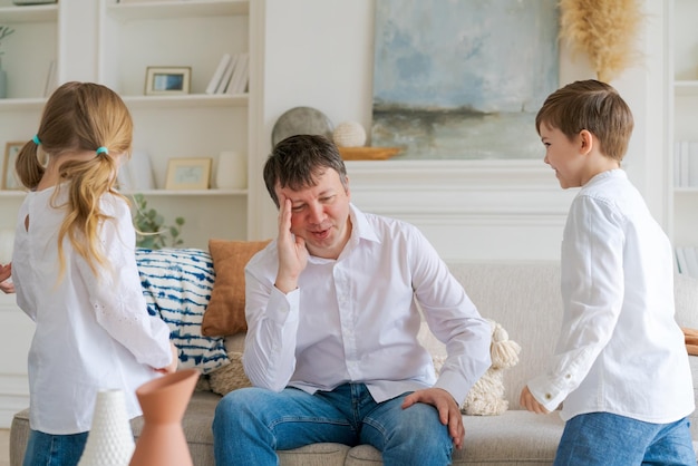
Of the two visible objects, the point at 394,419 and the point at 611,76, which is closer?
the point at 394,419

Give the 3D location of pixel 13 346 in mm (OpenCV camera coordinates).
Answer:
(-1591, 537, 3969)

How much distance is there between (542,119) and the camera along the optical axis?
187 centimetres

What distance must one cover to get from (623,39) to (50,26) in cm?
309

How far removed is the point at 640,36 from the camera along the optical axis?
372cm

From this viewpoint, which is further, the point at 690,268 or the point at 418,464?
the point at 690,268

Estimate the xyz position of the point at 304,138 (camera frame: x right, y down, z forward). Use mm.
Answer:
(-111, -237, 2105)

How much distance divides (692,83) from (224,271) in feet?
7.97

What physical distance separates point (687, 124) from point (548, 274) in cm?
185

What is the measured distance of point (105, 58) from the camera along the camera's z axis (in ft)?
14.6

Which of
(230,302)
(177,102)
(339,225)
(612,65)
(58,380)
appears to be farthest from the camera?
(177,102)

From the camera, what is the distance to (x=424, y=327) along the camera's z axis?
258cm

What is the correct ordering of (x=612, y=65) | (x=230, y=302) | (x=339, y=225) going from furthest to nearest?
(x=612, y=65)
(x=230, y=302)
(x=339, y=225)

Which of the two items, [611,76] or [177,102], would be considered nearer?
[611,76]

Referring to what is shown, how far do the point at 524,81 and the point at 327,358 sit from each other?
83.8 inches

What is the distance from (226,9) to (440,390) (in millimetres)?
3030

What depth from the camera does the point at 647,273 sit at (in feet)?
5.50

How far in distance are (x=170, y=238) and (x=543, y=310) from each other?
7.96ft

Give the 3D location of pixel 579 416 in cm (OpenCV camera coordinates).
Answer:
(46, 37, 168)

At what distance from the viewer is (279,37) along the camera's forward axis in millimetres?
4020

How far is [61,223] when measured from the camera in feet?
5.67

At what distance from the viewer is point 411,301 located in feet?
7.18

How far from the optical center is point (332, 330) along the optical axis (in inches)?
84.7
